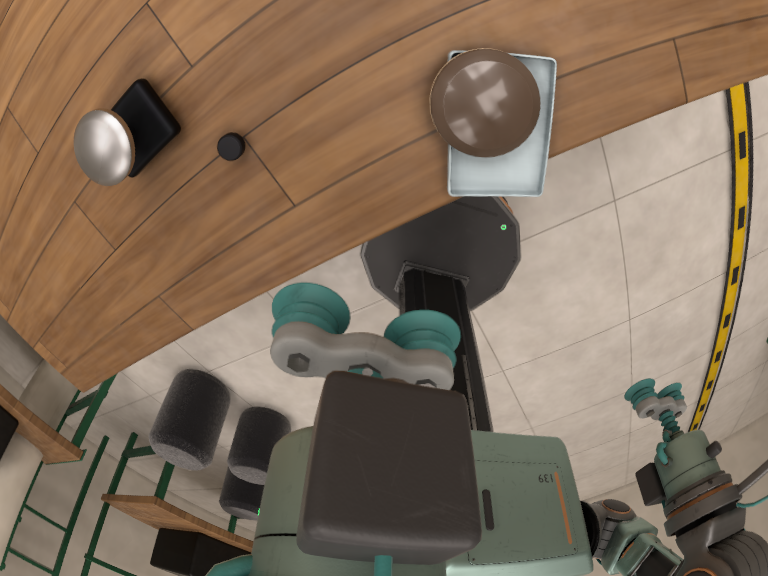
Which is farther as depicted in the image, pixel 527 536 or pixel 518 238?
pixel 518 238

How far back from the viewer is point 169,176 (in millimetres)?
500

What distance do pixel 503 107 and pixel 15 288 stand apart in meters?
1.200

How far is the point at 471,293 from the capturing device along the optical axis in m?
1.356

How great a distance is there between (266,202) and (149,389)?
2552 millimetres

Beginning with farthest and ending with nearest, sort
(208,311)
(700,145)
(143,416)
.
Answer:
(143,416), (700,145), (208,311)

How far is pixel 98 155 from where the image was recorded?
0.361m

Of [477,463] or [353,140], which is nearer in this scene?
[353,140]

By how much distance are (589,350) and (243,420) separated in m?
2.215

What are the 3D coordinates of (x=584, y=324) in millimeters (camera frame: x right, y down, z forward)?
(1076, 196, 1796)

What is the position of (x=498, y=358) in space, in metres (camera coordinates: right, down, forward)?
(0.631, 0.389, 1.963)

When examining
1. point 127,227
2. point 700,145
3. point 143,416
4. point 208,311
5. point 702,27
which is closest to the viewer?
point 702,27

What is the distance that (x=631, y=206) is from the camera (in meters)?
1.357

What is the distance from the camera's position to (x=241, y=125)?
456 mm

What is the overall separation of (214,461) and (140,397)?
41.34 inches

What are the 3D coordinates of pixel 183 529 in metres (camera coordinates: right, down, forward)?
(-1.662, 2.001, 2.320)

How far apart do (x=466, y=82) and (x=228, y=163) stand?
0.346m

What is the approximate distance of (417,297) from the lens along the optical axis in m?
1.150

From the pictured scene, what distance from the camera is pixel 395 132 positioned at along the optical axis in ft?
1.524

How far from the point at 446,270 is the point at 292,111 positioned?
3.051 feet

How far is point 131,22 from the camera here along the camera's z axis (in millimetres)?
343

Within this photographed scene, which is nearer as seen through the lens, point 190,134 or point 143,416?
point 190,134

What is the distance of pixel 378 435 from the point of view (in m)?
0.065
